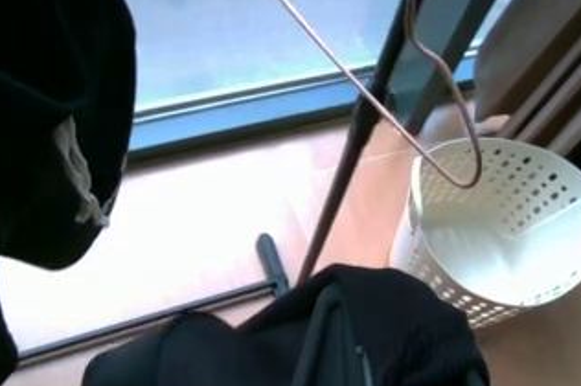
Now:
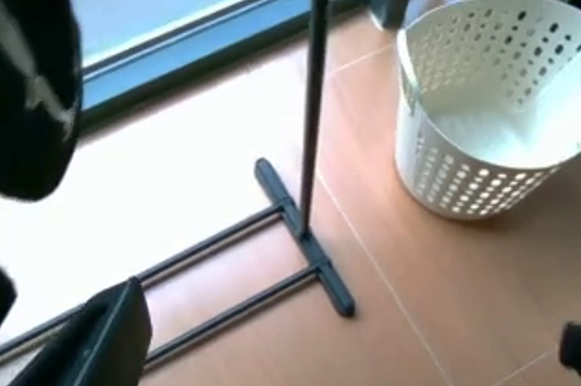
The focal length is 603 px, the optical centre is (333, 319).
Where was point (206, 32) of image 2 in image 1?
[237, 106]
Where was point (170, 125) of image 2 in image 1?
[185, 185]
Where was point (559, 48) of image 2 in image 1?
[555, 195]
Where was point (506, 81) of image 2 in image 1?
[503, 210]
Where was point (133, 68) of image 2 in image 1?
[162, 125]
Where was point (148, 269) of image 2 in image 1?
[135, 318]
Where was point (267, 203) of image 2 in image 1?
[262, 277]
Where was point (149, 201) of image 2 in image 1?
[151, 253]
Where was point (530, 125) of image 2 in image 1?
[518, 253]
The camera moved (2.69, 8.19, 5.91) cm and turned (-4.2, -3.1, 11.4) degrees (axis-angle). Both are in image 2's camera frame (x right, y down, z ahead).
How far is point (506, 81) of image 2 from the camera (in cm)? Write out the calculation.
Same point in image 1: (503, 210)
Lens distortion: small
Corrected for the turn = (503, 210) rotated by (4.2, 3.1, -11.4) degrees = (512, 126)
Disparity in y = 126 - 81 = 45 px
Pixels from centre = 126 - 319 = -193 px
Depth = (focal length * move down - pixels from centre * move ahead) / disparity = (603 * 8.19 - (-193) * 5.91) / 45 = (4938.57 - (-1140.63)) / 45 = 6079.2 / 45 = 135.1 cm
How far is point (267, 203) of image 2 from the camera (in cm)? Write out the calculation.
Same point in image 1: (262, 277)
Lens distortion: small
Corrected for the turn = (262, 277) rotated by (4.2, 3.1, -11.4) degrees = (283, 245)
Disparity in y = 245 - 203 = 42 px
Pixels from centre = 245 - 319 = -74 px
Depth = (focal length * move down - pixels from centre * move ahead) / disparity = (603 * 8.19 - (-74) * 5.91) / 42 = (4938.57 - (-437.34)) / 42 = 5375.91 / 42 = 128.0 cm
